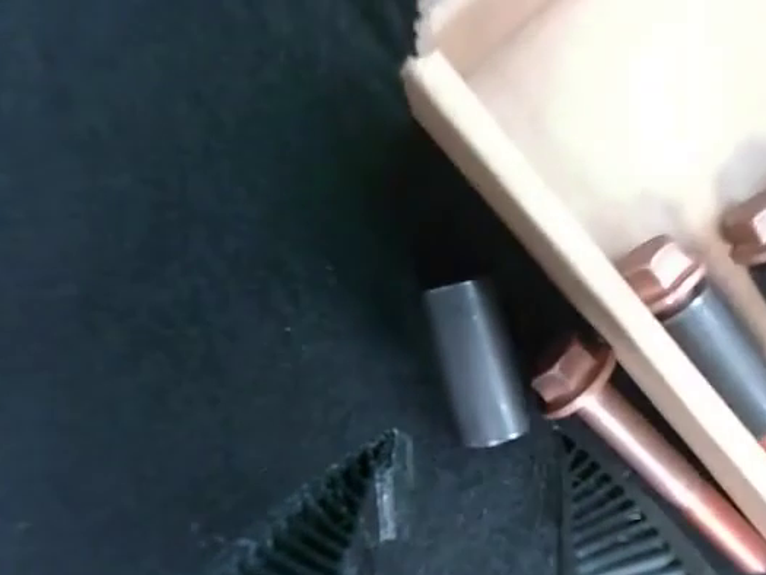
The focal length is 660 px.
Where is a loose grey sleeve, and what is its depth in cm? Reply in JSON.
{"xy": [474, 358], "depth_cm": 13.8}
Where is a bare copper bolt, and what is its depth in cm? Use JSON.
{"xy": [652, 476], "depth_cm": 15.3}
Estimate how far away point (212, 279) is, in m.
0.147
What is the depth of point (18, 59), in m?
0.137
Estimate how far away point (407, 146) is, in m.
0.146
